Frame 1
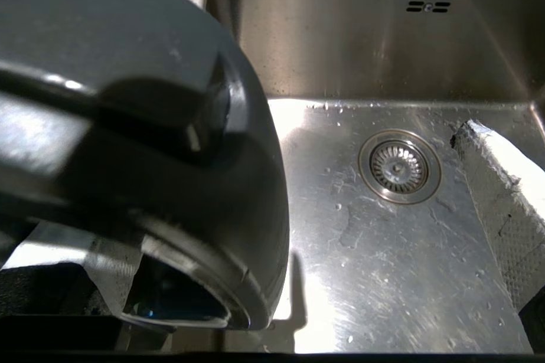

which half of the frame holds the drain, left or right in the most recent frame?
right
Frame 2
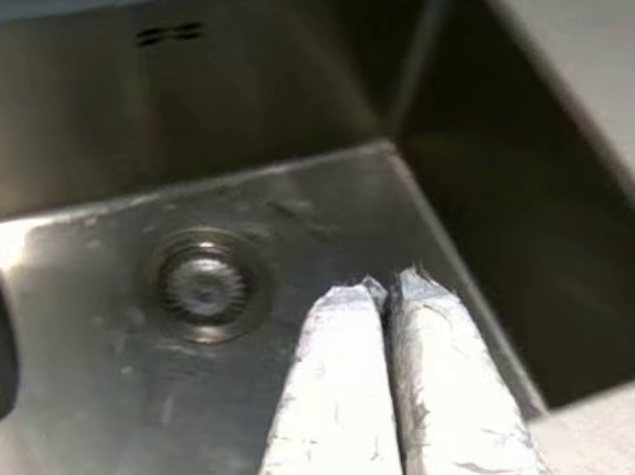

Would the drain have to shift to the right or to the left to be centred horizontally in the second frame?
right
